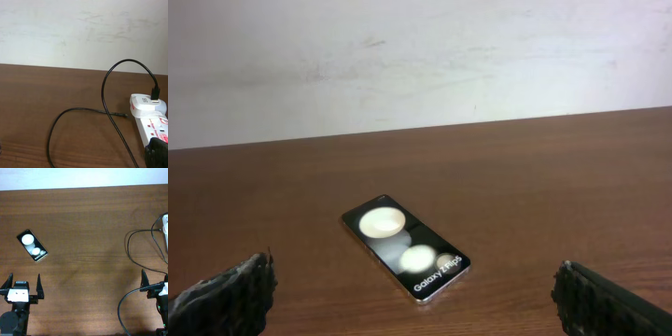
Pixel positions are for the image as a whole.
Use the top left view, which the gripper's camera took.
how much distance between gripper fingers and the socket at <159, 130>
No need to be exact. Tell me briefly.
Right now, the socket at <159, 130> is 11 inches from the gripper tips.

